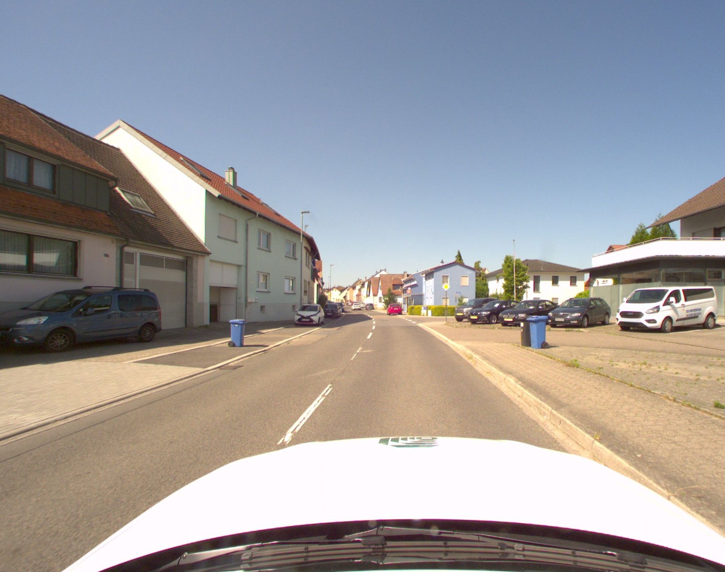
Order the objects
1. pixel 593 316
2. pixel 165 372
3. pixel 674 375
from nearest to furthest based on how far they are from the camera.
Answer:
pixel 674 375
pixel 165 372
pixel 593 316

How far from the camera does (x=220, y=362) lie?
987 centimetres

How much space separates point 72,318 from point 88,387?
5.12 metres

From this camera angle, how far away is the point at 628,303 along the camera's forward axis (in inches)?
587

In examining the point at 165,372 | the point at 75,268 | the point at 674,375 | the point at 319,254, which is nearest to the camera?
the point at 674,375

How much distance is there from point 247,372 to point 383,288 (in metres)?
69.9

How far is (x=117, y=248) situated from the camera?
15.3 meters

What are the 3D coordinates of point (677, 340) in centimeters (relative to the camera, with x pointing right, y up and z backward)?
(1060, -181, -1087)

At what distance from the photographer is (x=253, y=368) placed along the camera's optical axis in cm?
916

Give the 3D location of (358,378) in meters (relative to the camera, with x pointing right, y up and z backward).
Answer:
(-0.05, -1.85, -7.21)

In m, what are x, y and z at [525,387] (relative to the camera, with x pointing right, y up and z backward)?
(2.58, -1.58, -5.35)

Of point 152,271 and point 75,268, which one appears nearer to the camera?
point 75,268

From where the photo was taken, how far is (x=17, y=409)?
18.8 ft

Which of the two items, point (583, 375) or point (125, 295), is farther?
point (125, 295)

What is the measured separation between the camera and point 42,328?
10.5 meters

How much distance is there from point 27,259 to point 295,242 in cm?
1938

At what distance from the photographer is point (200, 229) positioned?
65.7ft

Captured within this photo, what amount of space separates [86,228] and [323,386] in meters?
11.8

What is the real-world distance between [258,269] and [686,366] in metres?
23.2

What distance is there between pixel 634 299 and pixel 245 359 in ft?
53.3

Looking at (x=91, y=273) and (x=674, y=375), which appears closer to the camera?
(x=674, y=375)

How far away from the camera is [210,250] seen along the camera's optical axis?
20.5 metres

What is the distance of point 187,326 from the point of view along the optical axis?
62.5ft
